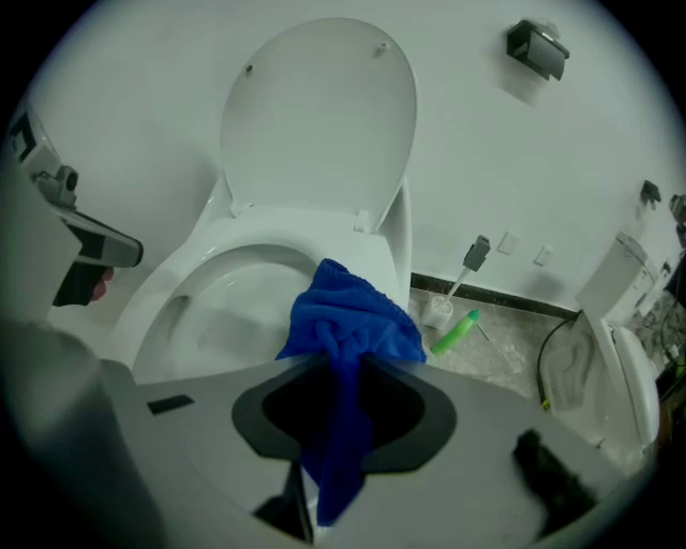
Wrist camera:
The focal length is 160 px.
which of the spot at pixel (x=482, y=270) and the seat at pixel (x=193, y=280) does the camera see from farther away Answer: the spot at pixel (x=482, y=270)
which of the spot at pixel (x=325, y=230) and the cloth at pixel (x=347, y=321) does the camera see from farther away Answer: the spot at pixel (x=325, y=230)
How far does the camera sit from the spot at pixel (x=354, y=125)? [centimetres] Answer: around 20.4 centimetres
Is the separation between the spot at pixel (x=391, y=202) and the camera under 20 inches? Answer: yep
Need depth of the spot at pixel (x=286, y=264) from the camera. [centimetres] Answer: around 31.8 centimetres
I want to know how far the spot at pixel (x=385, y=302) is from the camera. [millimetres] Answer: around 112 millimetres
